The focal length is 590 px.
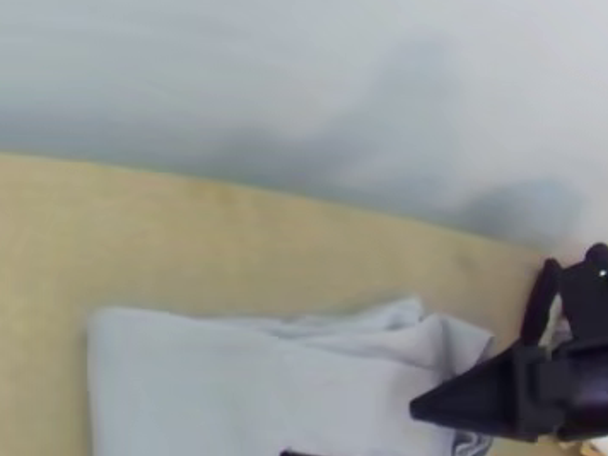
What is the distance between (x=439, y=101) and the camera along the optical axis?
21.52 inches

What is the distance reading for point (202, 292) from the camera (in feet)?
1.35

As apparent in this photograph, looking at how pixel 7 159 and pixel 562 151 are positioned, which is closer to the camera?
pixel 7 159

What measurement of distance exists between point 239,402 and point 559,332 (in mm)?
401

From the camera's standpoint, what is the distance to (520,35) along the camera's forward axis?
49.9cm

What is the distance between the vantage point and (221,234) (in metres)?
0.45

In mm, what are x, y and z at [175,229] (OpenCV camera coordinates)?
(-95, 1, 430)

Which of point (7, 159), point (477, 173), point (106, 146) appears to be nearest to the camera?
point (7, 159)

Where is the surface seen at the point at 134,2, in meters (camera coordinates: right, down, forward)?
(-0.100, -0.150, 0.356)

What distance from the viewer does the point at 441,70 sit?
1.679 feet

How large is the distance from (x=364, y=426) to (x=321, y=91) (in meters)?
0.26

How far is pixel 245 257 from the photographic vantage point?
1.490 ft

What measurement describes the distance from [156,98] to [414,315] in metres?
0.26

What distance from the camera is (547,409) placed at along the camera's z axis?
319 mm

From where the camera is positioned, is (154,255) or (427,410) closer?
(427,410)

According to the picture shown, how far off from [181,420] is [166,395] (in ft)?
0.06

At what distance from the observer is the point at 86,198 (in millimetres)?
399

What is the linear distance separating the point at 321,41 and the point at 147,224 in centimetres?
19.5

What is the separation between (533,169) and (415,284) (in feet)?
0.89

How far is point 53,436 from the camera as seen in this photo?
0.30 m

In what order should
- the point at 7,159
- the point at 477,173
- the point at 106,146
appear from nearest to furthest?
the point at 7,159 < the point at 106,146 < the point at 477,173

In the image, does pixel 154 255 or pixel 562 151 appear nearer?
pixel 154 255

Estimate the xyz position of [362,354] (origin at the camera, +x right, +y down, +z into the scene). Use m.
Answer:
(0.045, 0.089, 0.426)
